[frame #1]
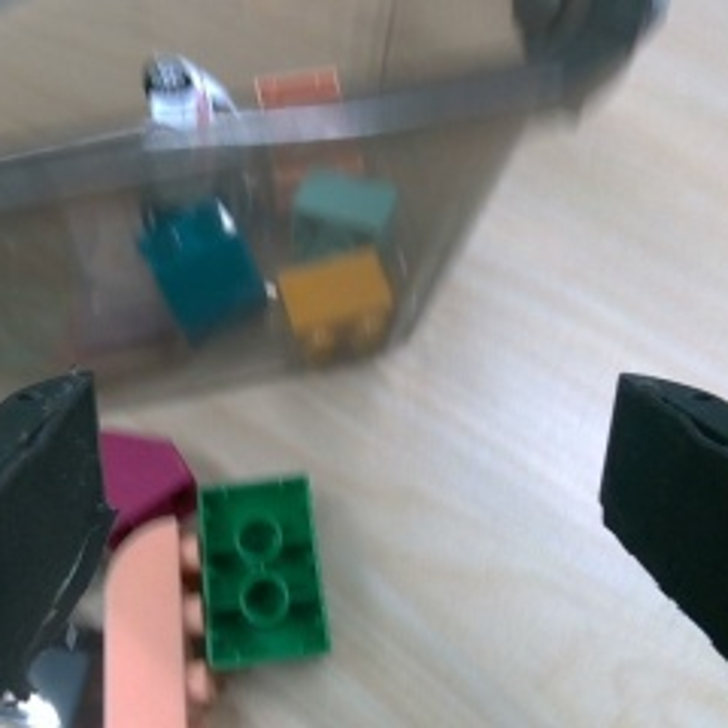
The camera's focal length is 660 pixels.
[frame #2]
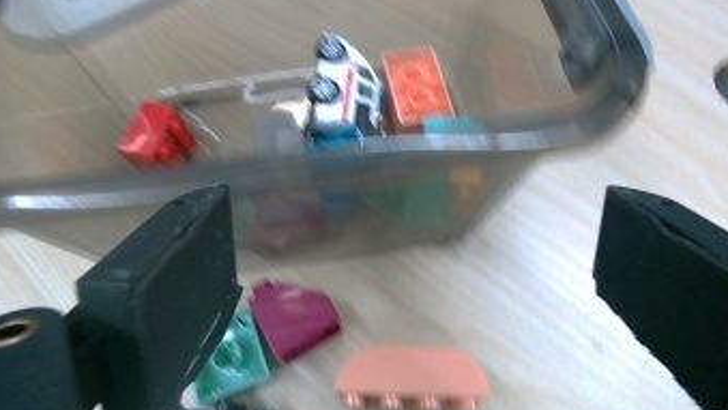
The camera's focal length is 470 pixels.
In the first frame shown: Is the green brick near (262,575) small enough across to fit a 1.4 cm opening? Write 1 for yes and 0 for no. 0
